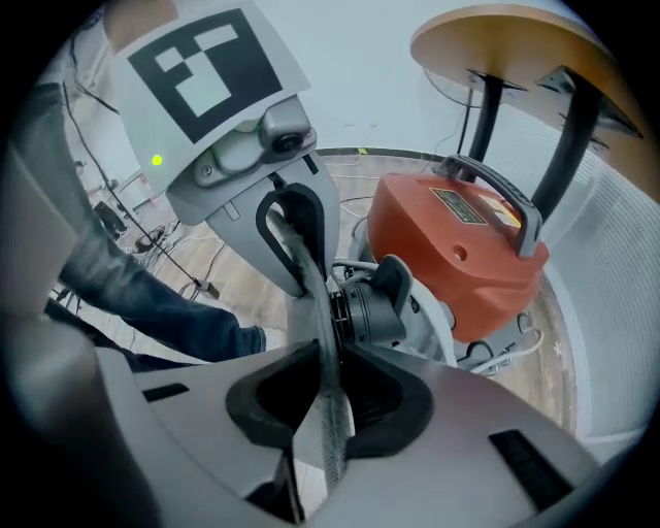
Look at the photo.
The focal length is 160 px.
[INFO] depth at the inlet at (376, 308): 12.0 centimeters.
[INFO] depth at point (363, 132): 132.0 centimeters.
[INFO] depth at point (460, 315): 10.5 centimeters.
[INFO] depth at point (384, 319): 11.8 centimeters.
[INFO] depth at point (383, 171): 119.1 centimeters.
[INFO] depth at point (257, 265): 10.7 centimeters.
